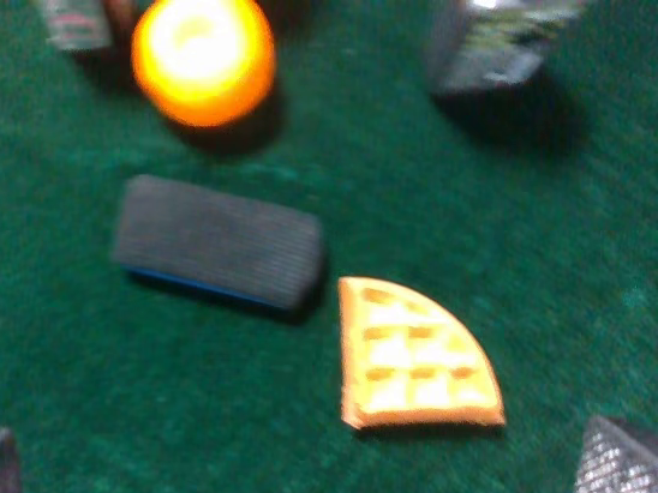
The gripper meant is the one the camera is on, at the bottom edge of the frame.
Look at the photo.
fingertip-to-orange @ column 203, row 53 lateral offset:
Left by 4.1 cm.
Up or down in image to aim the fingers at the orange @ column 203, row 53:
Up.
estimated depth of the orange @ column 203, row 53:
40.1 cm.
